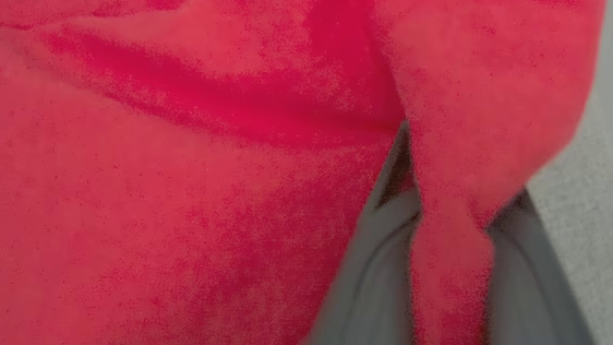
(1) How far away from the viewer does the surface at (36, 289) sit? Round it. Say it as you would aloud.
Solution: fifteen centimetres
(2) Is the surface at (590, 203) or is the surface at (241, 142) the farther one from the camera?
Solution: the surface at (590, 203)
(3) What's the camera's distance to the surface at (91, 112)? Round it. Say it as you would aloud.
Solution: sixteen centimetres
